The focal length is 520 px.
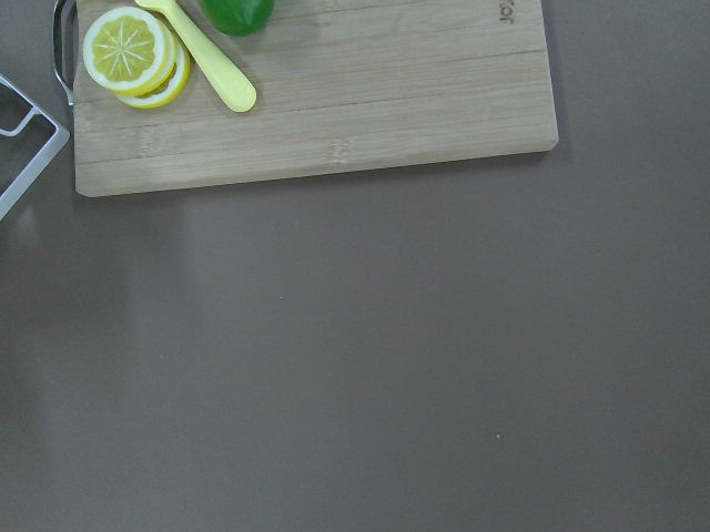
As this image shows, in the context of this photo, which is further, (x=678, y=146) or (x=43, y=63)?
(x=43, y=63)

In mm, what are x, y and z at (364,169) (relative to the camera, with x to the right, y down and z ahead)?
(6, -68, 351)

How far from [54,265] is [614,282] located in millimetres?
386

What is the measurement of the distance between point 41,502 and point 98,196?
21.6 cm

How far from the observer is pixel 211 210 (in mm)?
363

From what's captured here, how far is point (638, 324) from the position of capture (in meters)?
0.337

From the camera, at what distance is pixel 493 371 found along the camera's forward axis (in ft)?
1.116

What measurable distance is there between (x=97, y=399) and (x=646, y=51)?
44.7cm

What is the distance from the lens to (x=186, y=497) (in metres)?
0.347

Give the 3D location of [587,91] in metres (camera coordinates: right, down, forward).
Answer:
(0.158, -0.122, 0.352)

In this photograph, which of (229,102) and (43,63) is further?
(43,63)

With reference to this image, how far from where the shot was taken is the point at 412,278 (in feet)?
1.145

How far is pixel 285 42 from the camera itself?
0.353 metres

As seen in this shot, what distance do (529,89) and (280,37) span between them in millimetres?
172

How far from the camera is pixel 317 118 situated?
0.347m

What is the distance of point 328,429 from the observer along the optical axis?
344 millimetres

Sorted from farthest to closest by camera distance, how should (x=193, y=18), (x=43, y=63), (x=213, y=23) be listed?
(x=43, y=63) → (x=193, y=18) → (x=213, y=23)

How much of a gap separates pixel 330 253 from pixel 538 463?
0.194m

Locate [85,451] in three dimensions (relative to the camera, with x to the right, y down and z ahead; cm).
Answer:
(-18.5, 12.6, 35.4)

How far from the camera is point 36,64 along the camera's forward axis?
1.254ft

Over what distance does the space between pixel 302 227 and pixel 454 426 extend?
0.168 m

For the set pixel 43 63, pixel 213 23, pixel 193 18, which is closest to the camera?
pixel 213 23
